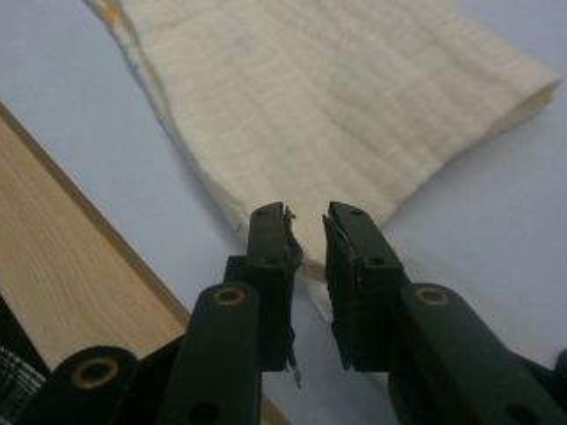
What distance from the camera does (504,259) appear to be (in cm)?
14.5

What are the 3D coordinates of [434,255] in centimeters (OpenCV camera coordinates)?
(5.7, 1.6, 14.7)

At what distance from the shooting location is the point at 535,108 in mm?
158

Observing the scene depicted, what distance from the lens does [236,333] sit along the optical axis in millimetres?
62

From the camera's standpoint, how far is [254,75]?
183mm

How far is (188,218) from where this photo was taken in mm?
155

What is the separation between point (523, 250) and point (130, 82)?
19.0 centimetres

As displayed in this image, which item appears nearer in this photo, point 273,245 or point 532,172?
point 273,245

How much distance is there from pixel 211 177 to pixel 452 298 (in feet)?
0.326

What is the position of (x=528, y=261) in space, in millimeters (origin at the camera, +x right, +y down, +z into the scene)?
(92, 18, 145)

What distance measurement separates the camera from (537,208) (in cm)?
15.1

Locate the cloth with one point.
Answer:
[307,266]

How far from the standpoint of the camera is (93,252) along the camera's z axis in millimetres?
154

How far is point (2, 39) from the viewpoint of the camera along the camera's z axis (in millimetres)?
209

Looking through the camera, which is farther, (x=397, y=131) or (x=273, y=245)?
(x=397, y=131)

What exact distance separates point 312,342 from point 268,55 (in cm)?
13.6

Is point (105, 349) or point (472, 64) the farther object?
point (472, 64)

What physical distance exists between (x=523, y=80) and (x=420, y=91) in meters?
0.038
